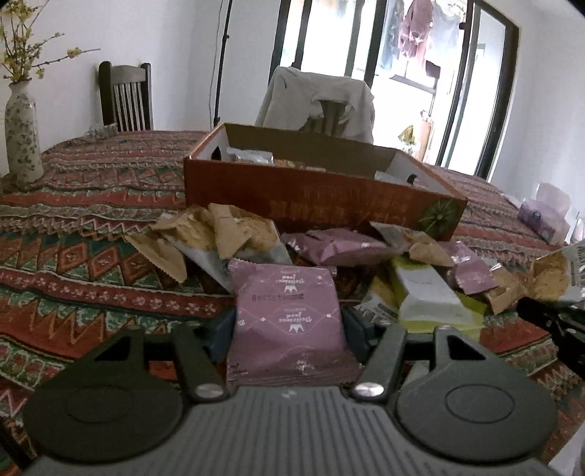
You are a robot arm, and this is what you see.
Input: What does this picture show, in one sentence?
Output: It shows a black gripper around a purple packet on a cloth-covered table, with other packets and an open box behind it.
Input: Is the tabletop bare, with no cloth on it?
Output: No, the table is covered with a patterned cloth.
Input: The point at (274, 44) is how far from the camera? A rough figure will do.
Output: approximately 1612 mm
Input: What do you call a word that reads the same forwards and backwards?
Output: It is called a palindrome.
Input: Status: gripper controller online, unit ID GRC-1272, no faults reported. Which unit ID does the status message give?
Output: The unit ID is GRC-1272.
Input: How much distance separates the camera from the open red cardboard box at pixel (329, 198)? A rough figure will do.
Output: approximately 278 mm
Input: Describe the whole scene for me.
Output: A black gripper reaches over a table covered with a patterned red and green cloth, with a shiny purple packet between its fingers. More packets in brown, purple, white and green lie behind it, in front of an open reddish-brown box. In the background there are chairs, a vase with a leafy branch, and a bright window or glass door with clothes hanging beyond it.
